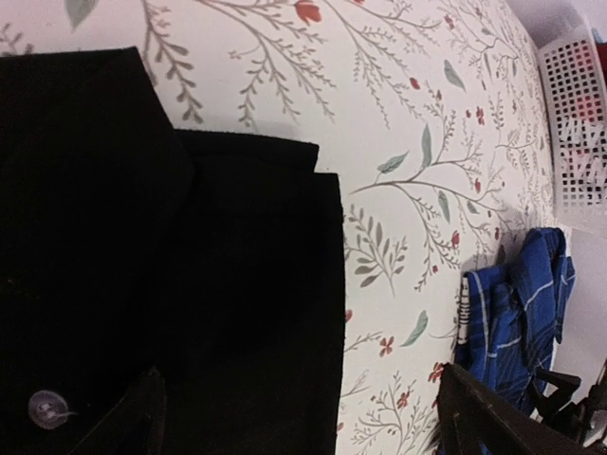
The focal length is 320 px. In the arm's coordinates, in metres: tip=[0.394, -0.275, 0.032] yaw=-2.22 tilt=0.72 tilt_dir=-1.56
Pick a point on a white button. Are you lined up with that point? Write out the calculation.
White button: at (49, 412)
Spot straight below the gripper: (262, 358)
Error right in the picture ~ -0.081 m
Error up in the picture ~ -0.010 m
Picture right, in the arm's axes = (cos(yaw), sin(yaw)) = (cos(-2.22), sin(-2.22)) = (-0.605, -0.797)
Picture up, in the arm's axes = (-sin(yaw), cos(yaw)) = (0.797, -0.605)
Move = error right * picture right + error up * picture up = -0.081 * (-0.605, -0.797) + (-0.010) * (0.797, -0.605) = (0.041, 0.071) m
Target = tip + move = (0.394, -0.275) + (0.041, 0.071) = (0.435, -0.204) m
Distance to move = sqrt(0.041**2 + 0.071**2) = 0.082 m
Lined up (within 0.02 m)? 0.082 >= 0.02, so no
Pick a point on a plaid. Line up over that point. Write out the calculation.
Plaid: at (519, 298)
Spot straight below the gripper: (262, 358)
Error right in the picture ~ 0.207 m
Error up in the picture ~ -0.011 m (measured in the arm's xy plane; from this camera angle, the point appears above the landing spot)
Picture right, in the arm's axes = (cos(yaw), sin(yaw)) = (cos(-2.22), sin(-2.22)) = (-0.605, -0.797)
Picture up, in the arm's axes = (-sin(yaw), cos(yaw)) = (0.797, -0.605)
Move = error right * picture right + error up * picture up = 0.207 * (-0.605, -0.797) + (-0.011) * (0.797, -0.605) = (-0.134, -0.158) m
Target = tip + move = (0.394, -0.275) + (-0.134, -0.158) = (0.260, -0.433) m
Distance to move = sqrt((-0.134)**2 + (-0.158)**2) = 0.207 m
Already lined up (within 0.02 m)? 0.207 >= 0.02, so no
